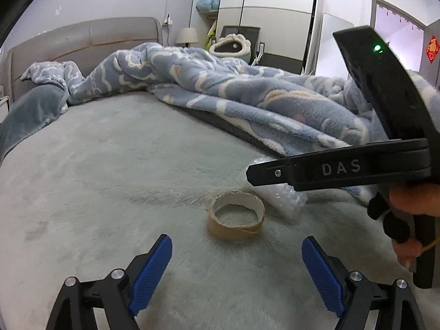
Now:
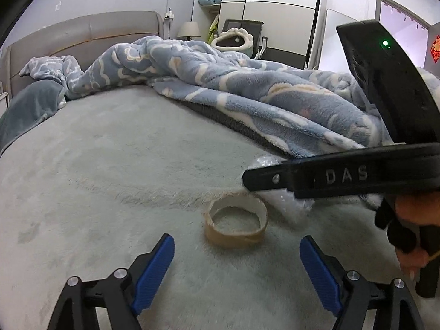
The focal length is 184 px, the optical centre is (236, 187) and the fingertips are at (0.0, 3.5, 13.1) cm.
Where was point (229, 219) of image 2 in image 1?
[230, 215]
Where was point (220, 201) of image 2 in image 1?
[221, 199]
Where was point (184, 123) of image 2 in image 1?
[185, 128]
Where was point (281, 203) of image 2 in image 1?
[277, 200]
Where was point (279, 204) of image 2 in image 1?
[275, 200]
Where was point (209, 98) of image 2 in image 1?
[209, 105]
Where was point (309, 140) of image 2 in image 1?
[303, 143]
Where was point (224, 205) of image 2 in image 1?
[225, 203]
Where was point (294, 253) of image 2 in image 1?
[290, 244]
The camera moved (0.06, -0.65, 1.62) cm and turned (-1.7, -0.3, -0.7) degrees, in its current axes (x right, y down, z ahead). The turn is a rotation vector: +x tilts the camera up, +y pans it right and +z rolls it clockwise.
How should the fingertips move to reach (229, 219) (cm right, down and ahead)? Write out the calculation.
Match in image 1: (230, 215)
Lens distortion: small
Without the rotation = (230, 215) rotated by (1.7, 0.3, 0.7) degrees = (231, 209)
Parallax in y = 209 - 219 = -10 px
Pixels from centre = 209 - 187 = 22 px
Depth = (focal length × move down - pixels from centre × move ahead) / parallax = (184 × (-0.65) - 22 × 1.62) / (-10) = (-119.6 - 35.64) / (-10) = -155.24 / (-10) = 15.5 cm
Right of the camera = (x - centre x) × depth / focal length = (229 - 236) × 15.5 / 184 = -0.6 cm
Down from the camera = (y - centre y) × depth / focal length = (219 - 187) × 15.5 / 184 = 2.7 cm
Offset = (right, down, depth) - fingertips = (-0.6, 2.7, 15.5) - (0.0, 3.5, 13.1) = (-0.6, -0.8, 2.4) cm
Is that point where the fingertips would close? no
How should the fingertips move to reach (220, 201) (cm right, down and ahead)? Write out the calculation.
Match in image 1: (221, 199)
Lens distortion: small
Without the rotation = (221, 199) rotated by (1.7, 0.3, 0.7) degrees = (222, 193)
Parallax in y = 193 - 201 = -8 px, too small to triangulate
Depth by eye ≈ 15.4 cm
Right of the camera = (x - centre x) × depth / focal length = (220 - 236) × 15.4 / 184 = -1.3 cm
Down from the camera = (y - centre y) × depth / focal length = (201 - 187) × 15.4 / 184 = 1.2 cm
Offset = (right, down, depth) - fingertips = (-1.3, 1.2, 15.4) - (0.0, 3.5, 13.1) = (-1.3, -2.3, 2.3) cm
Is that point where the fingertips would close? no
